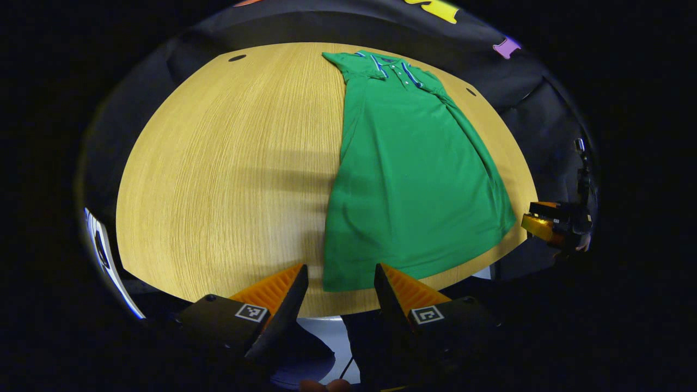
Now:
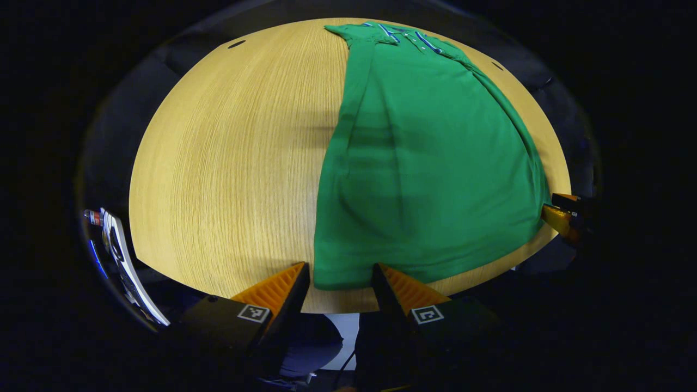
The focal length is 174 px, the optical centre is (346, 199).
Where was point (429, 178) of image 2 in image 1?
[409, 200]
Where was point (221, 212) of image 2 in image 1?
[235, 228]
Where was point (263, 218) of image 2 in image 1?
[278, 234]
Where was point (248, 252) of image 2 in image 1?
[263, 265]
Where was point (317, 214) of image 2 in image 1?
[327, 230]
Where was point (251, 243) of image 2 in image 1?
[267, 257]
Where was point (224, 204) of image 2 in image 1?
[237, 222]
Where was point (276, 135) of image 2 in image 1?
[287, 163]
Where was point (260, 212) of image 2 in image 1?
[275, 229]
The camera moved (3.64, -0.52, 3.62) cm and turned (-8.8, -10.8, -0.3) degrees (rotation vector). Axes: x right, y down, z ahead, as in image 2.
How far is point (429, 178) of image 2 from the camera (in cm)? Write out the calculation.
In image 1: (409, 200)
Lens distortion: too large to triangulate
Depth by eye ≈ 14.3 cm
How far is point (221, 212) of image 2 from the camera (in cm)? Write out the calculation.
In image 1: (235, 228)
Lens distortion: too large to triangulate
Depth by eye ≈ 13.7 cm
